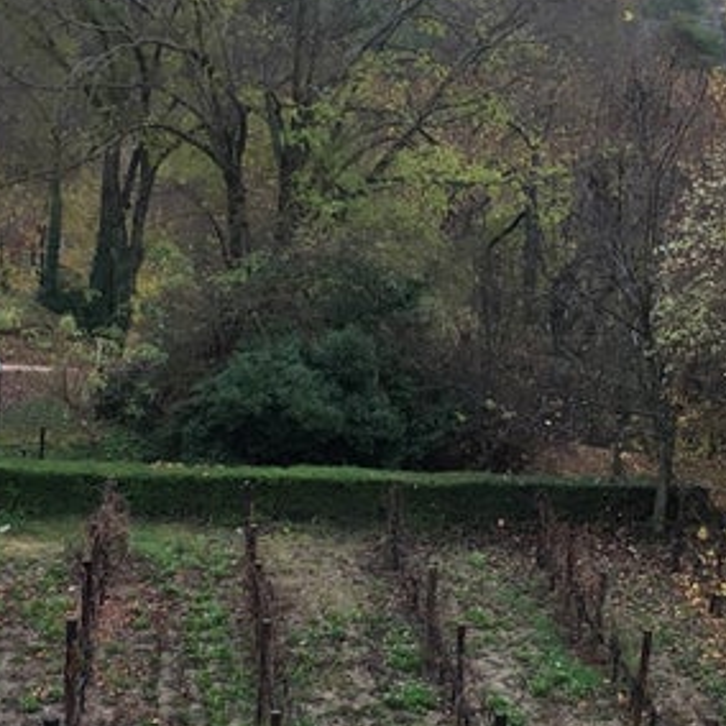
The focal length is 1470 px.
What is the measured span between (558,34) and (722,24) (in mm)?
32916

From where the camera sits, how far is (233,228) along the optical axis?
26.2 meters

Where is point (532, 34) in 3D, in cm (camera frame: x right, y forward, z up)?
(317, 2731, 611)

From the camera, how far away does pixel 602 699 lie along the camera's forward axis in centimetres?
1391

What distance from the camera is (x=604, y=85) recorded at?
2688 centimetres

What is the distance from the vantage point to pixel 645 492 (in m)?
20.6

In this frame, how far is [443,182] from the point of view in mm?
24748

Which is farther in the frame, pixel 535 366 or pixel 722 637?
pixel 535 366

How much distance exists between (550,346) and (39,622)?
1029 centimetres

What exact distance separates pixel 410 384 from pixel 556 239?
16.3 feet

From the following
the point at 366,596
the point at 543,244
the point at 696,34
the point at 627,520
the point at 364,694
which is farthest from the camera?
the point at 696,34

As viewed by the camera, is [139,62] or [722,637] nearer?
[722,637]

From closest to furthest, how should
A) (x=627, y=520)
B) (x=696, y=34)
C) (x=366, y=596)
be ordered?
(x=366, y=596) < (x=627, y=520) < (x=696, y=34)

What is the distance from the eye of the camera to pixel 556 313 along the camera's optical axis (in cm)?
2372

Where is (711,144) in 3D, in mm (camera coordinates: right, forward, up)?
(5739, 23862, 3602)

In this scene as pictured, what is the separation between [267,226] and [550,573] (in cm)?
1184

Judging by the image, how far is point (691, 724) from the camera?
13357mm

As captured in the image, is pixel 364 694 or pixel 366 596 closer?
pixel 364 694

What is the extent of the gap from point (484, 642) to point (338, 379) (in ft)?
21.6

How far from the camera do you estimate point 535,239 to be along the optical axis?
25.4 meters

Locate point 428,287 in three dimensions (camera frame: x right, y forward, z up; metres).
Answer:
(1.01, 22.56, 1.16)

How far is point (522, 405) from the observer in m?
21.9

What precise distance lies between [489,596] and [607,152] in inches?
290
